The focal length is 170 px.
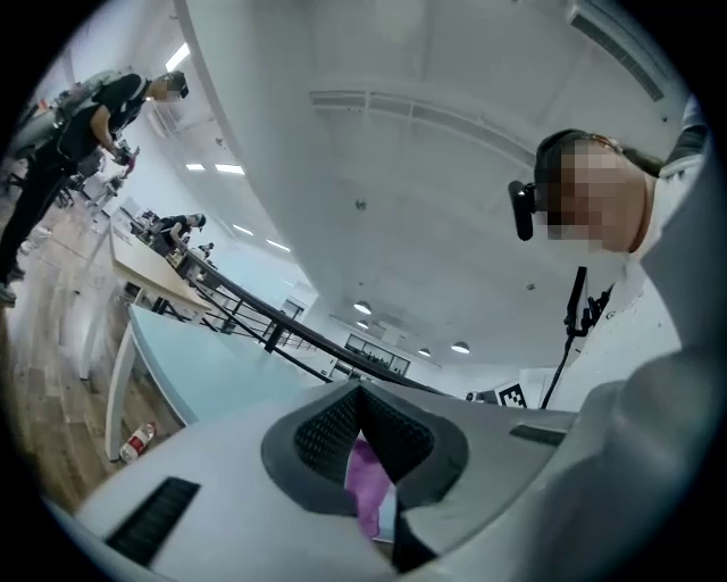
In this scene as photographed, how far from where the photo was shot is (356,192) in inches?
117.06

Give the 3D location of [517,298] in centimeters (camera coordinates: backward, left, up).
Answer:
(-304.7, -338.9, -17.8)

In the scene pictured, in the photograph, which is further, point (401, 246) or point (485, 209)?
point (401, 246)

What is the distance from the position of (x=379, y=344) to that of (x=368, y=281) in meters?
2.954

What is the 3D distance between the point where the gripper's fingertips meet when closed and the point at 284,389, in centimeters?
73.6

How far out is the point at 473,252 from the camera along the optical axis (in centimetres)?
289.0

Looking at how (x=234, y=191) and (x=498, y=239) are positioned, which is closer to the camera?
(x=498, y=239)

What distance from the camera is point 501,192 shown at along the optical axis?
6.021 ft

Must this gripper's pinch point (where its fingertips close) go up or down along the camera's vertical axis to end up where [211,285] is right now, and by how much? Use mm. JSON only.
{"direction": "up", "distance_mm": 118}

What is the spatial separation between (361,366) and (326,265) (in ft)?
13.850

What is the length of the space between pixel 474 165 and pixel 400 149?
40.95 inches

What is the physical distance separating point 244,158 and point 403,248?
3.164 metres

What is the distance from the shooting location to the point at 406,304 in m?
5.270

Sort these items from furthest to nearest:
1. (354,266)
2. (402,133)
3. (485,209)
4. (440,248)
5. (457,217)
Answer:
(354,266) → (440,248) → (457,217) → (485,209) → (402,133)

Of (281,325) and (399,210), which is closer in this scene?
(281,325)

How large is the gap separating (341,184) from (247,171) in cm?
173.8

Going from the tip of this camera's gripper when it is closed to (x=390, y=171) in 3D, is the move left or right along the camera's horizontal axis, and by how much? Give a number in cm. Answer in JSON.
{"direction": "right", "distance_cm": 40.8}

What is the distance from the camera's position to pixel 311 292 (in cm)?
609.8

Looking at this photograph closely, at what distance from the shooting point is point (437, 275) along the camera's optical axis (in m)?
3.767

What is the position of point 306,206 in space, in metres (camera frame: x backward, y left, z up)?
(-2.906, 1.065, 1.557)

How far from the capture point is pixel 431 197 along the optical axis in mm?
2451

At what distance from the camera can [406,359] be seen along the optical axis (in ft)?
21.956

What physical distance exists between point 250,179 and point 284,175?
517 millimetres

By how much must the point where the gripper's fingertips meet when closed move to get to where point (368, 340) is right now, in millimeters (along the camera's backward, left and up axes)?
(-6550, -185, -1940)

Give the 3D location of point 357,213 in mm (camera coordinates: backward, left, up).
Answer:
(-3349, 133, 1589)

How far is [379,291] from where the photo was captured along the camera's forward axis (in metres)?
5.326

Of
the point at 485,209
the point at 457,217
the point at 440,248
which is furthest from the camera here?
the point at 440,248
